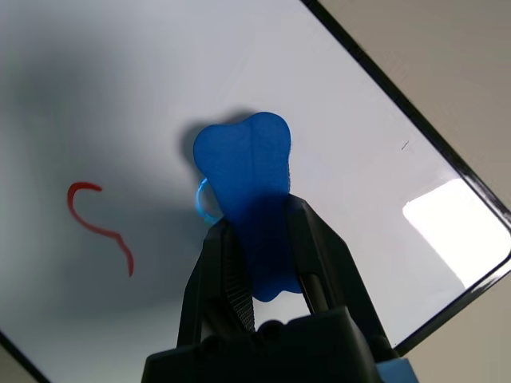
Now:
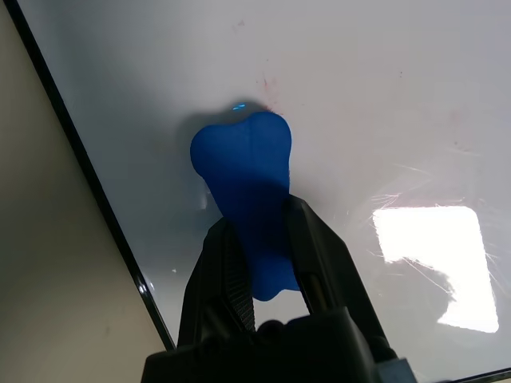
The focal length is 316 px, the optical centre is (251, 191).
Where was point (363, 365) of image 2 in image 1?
on the gripper
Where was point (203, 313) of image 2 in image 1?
on the gripper
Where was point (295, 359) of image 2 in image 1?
on the gripper
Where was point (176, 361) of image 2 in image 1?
on the gripper
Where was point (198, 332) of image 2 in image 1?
on the gripper
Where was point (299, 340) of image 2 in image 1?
on the gripper
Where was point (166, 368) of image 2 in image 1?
on the gripper
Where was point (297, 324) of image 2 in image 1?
on the gripper
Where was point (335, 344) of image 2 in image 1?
on the gripper
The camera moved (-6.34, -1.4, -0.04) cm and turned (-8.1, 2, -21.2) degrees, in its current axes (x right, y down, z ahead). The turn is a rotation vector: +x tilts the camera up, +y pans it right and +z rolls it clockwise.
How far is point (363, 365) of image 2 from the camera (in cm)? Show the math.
Match in image 1: it moves with the camera, so can't triangulate
Estimated depth ≈ 5.7 cm
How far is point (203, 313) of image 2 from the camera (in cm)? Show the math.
Match in image 1: it moves with the camera, so can't triangulate
Estimated depth ≈ 8.9 cm
